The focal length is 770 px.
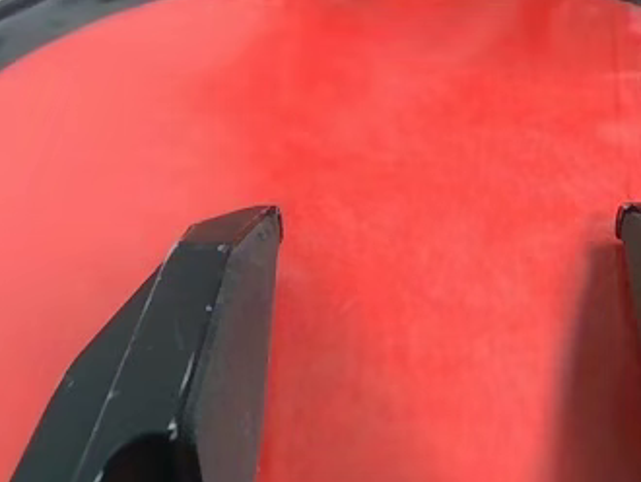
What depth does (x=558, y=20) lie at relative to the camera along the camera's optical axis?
0.129m

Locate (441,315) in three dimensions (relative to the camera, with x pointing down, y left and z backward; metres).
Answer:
(0.010, -0.017, -0.105)

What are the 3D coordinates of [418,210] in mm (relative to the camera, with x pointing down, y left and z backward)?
(-5, -15, -114)

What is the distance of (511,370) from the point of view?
99 mm

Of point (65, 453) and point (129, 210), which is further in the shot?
point (129, 210)

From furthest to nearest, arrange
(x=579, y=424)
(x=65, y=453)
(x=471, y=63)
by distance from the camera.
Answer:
(x=471, y=63)
(x=579, y=424)
(x=65, y=453)

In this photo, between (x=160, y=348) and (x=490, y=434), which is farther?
(x=490, y=434)

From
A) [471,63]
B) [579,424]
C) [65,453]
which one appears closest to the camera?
[65,453]

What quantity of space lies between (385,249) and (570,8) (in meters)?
0.058

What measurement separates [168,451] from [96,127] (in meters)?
0.081

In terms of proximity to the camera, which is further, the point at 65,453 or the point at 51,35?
the point at 51,35

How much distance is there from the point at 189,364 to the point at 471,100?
2.95 inches

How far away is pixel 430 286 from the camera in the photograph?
0.108 m

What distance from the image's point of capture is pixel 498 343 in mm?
102

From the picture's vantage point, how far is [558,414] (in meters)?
0.095

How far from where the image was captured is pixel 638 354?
0.321ft

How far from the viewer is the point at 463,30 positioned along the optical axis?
5.19 inches

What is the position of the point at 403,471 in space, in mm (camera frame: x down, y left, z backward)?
(28, -10, -94)

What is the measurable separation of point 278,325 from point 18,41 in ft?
0.262

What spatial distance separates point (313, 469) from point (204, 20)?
0.086 meters

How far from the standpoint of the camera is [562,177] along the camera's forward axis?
0.373ft

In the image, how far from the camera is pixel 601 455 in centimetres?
9.2

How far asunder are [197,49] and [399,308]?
0.212 ft
